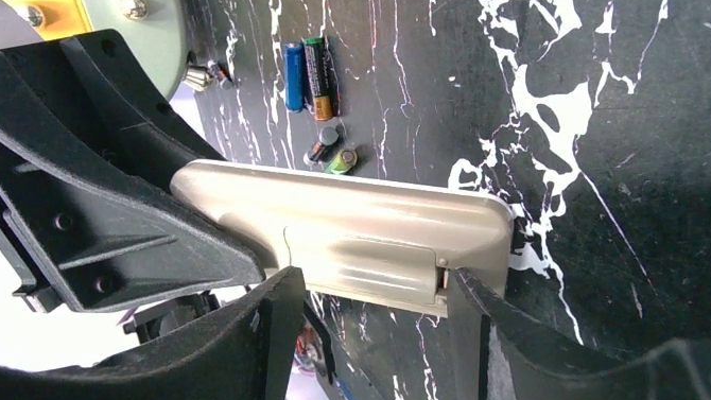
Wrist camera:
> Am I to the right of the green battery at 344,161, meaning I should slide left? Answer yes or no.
Yes
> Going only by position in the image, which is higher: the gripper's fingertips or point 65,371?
The gripper's fingertips
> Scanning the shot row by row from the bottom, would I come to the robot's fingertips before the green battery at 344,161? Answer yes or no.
Yes
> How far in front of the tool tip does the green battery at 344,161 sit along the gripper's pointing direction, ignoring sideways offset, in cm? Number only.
9.7
